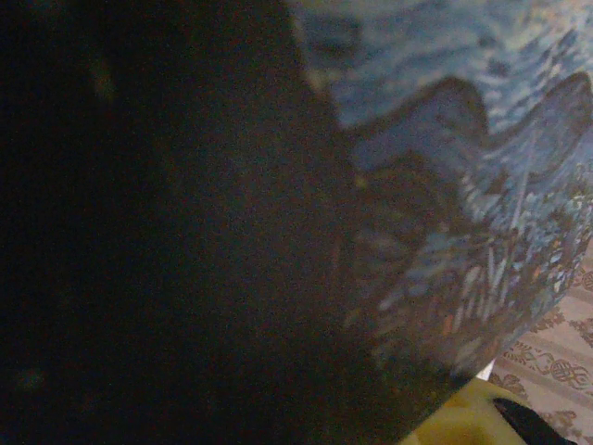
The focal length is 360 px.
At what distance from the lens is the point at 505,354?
1.852ft

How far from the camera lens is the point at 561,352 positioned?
526 millimetres

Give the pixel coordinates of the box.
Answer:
[463, 140]

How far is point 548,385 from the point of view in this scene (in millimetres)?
521

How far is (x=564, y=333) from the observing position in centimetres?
53.3
